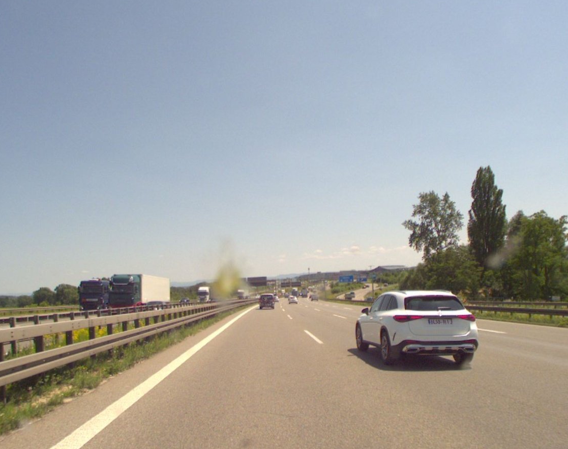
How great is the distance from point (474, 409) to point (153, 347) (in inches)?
363

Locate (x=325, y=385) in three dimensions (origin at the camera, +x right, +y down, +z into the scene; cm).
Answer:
(68, 272, 822)

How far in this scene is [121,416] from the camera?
593cm

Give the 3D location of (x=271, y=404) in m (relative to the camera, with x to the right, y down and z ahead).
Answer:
(-0.19, 2.50, 6.70)

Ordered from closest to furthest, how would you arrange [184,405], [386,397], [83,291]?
[184,405], [386,397], [83,291]

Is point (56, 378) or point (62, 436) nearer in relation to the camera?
point (62, 436)

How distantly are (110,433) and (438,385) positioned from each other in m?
5.52

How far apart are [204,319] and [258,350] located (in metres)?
15.2

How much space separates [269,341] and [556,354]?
8439 millimetres

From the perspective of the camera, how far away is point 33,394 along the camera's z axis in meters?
6.29

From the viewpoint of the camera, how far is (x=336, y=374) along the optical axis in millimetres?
9346

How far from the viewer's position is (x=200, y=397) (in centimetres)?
721

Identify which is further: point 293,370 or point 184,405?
point 293,370

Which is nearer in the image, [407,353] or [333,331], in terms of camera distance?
[407,353]

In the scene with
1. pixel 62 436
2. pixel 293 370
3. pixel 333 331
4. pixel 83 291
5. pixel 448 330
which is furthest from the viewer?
pixel 83 291

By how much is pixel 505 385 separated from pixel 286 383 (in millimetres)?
3629

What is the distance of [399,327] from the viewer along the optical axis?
9.82 m

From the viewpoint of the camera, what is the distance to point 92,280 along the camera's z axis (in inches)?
1963

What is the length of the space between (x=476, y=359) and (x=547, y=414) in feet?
9.48

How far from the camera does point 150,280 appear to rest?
2018 inches

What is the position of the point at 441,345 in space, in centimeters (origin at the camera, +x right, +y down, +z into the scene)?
(279, 217, 886)

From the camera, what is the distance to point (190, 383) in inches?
331

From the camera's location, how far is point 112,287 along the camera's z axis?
46572 mm
